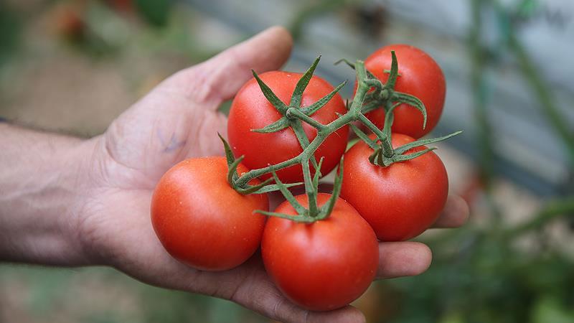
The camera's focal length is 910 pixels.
Q: What's the span of the vine stem seen at (321, 129) along its longest direction? A rough figure will do.
A: 9 cm
Q: How wide is the ripe tomato seen at (285, 138), so I know how far to open the claw? A rough figure will do.
A: 7 cm
Q: Teleop here, how wide is the tomato cluster so I can set the jaws? A rough figure will do.
A: 13 cm
Q: For this image, determine the depth of the tomato cluster. A rough figure will do.
A: 46 cm
Q: How far is it from the vine stem seen at (321, 129) over to the tomato cluster seen at (293, 228)? A rough figure will do.
A: 5 cm
Q: Camera distance of the ripe tomato seen at (285, 138)? A rough figure will do.
A: 49 cm
